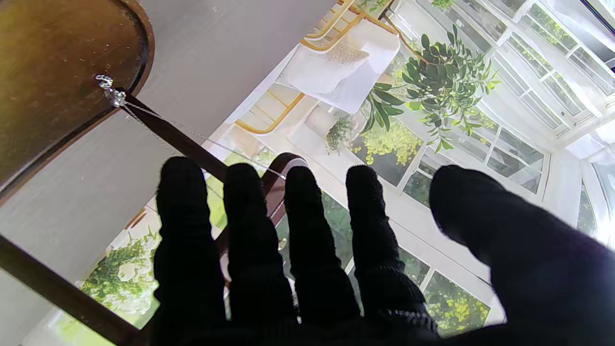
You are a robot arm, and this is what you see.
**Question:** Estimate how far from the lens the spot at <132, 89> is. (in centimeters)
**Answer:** 24.1 cm.

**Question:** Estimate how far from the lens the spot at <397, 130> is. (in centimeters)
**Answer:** 79.2 cm.

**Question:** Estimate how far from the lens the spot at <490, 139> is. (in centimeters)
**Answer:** 85.5 cm.

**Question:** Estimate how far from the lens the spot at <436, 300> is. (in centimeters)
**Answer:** 69.4 cm.

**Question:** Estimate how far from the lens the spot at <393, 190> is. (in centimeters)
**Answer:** 75.5 cm.

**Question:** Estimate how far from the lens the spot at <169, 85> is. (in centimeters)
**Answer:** 31.0 cm.

